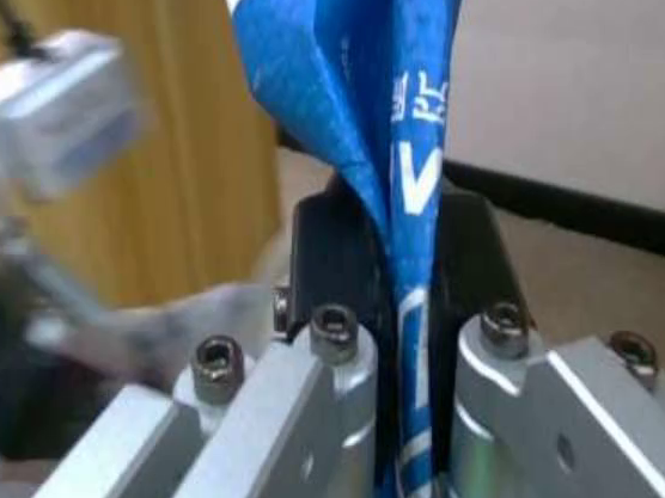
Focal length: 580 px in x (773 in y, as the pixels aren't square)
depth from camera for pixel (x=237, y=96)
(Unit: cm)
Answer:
Around 76.3 cm
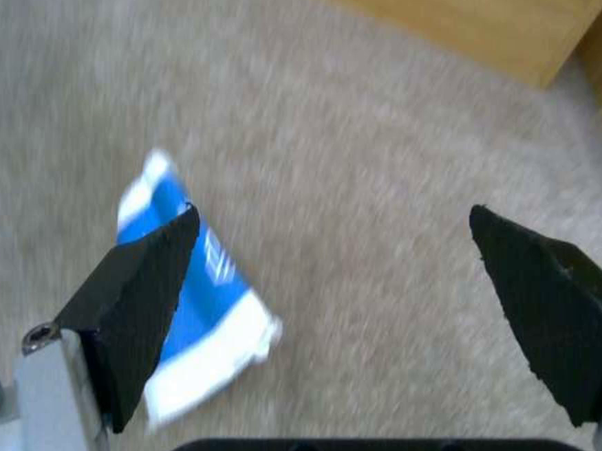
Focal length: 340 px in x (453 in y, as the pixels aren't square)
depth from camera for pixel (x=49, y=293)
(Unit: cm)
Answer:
Around 22.9 cm
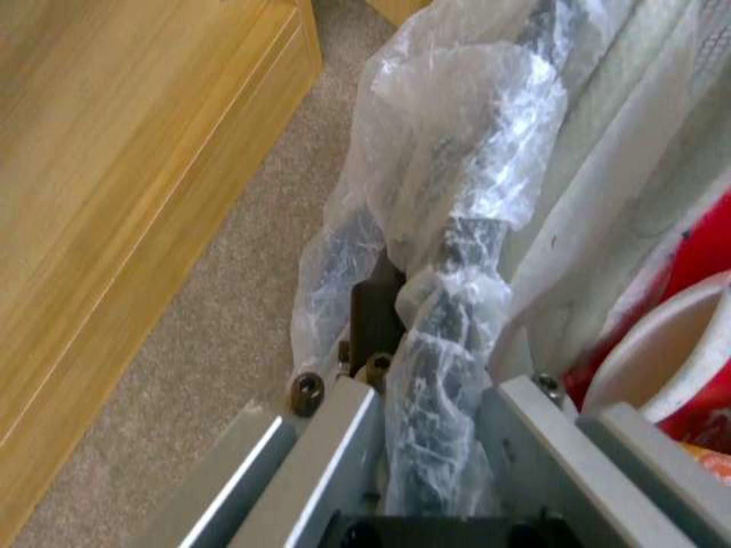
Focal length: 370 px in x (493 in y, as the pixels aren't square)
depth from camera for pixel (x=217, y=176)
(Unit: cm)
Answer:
Around 38.1 cm
